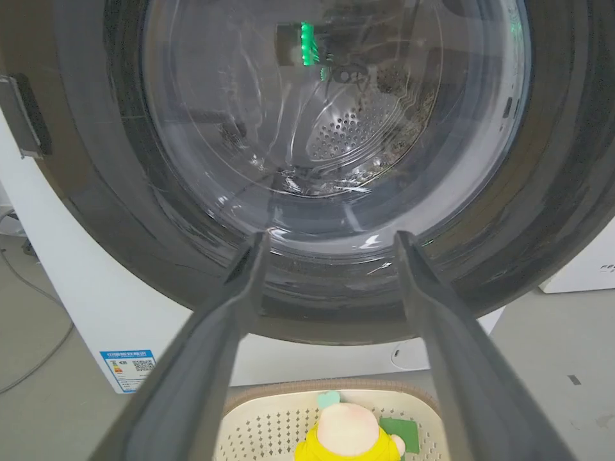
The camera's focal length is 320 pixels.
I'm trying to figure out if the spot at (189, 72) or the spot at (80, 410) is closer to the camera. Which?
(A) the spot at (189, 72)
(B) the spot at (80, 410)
(A) the spot at (189, 72)
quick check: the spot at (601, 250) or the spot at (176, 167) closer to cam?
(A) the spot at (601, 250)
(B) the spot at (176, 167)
(B) the spot at (176, 167)
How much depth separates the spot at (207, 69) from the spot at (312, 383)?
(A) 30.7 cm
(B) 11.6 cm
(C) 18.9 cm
(B) 11.6 cm
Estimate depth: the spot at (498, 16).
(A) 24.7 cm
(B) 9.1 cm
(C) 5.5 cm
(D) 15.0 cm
(A) 24.7 cm
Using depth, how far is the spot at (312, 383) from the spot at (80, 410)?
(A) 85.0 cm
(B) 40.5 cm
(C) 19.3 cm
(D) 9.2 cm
(B) 40.5 cm
